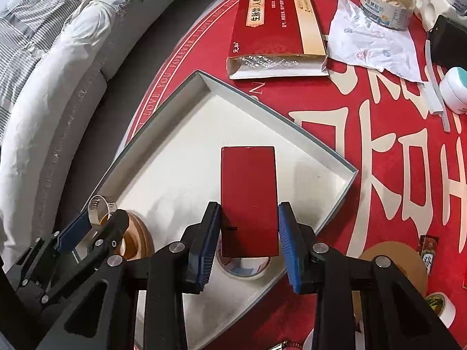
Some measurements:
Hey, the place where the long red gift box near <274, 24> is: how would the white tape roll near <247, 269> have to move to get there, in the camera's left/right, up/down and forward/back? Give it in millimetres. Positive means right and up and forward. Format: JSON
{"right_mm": 37, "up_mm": 277, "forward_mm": 103}
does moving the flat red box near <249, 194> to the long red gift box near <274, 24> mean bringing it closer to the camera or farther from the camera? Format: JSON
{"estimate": "farther"}
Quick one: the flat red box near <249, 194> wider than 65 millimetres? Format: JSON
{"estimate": false}
